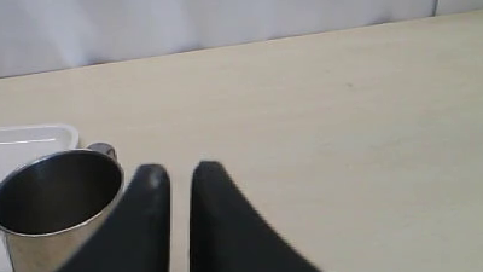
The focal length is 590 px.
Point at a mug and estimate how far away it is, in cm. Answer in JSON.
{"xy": [48, 206], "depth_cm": 40.8}
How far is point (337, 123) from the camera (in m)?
0.537
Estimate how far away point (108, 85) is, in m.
0.673
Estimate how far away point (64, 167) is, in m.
0.403
